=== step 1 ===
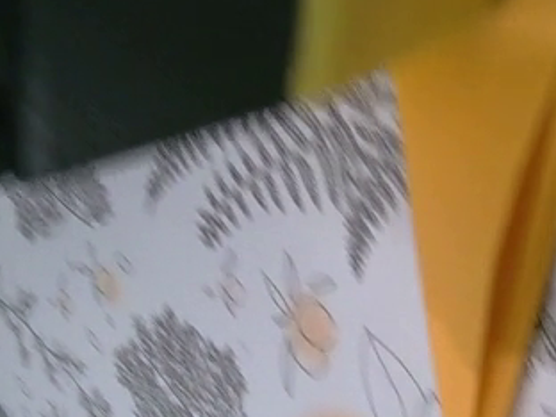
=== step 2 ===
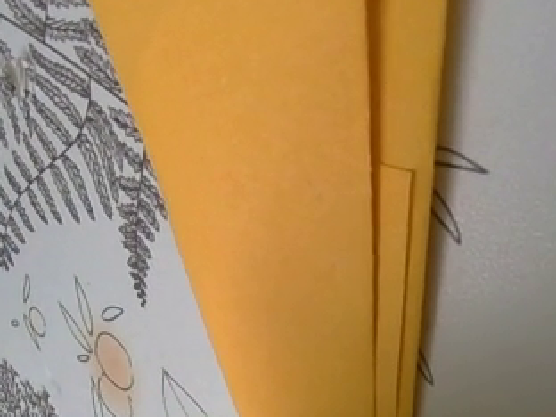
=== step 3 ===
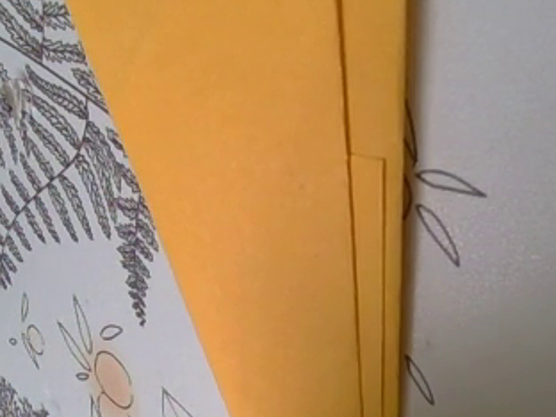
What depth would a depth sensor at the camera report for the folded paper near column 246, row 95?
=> roughly 0.075 m
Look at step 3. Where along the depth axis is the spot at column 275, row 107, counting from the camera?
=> roughly 0.073 m
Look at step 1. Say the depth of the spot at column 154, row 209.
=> roughly 0.179 m
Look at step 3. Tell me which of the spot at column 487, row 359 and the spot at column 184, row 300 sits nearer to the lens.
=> the spot at column 487, row 359
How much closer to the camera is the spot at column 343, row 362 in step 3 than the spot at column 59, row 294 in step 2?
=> 0.047 m
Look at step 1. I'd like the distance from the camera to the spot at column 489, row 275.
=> roughly 0.113 m
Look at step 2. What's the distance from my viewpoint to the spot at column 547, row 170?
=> roughly 0.060 m
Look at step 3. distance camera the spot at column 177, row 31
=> roughly 0.078 m
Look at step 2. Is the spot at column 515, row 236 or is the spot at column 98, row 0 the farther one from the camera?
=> the spot at column 98, row 0
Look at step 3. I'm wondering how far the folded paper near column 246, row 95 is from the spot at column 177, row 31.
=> roughly 0.011 m
